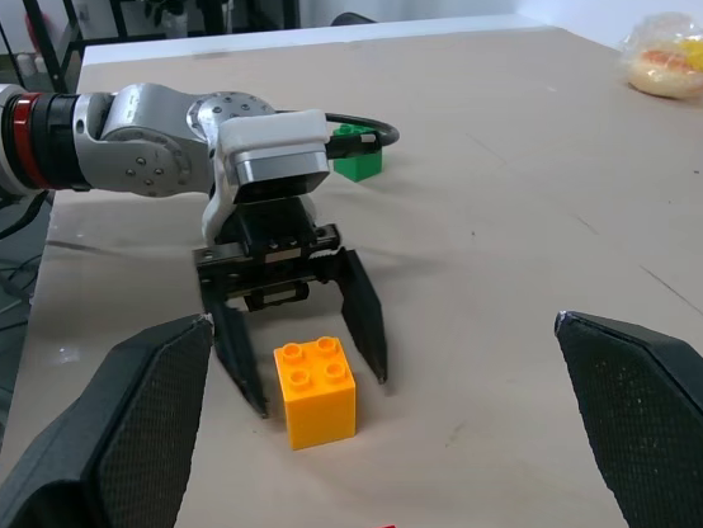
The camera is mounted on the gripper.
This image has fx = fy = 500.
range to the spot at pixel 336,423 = 22.2 cm
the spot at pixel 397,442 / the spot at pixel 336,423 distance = 3.0 cm
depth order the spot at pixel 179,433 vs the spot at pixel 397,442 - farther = the spot at pixel 397,442
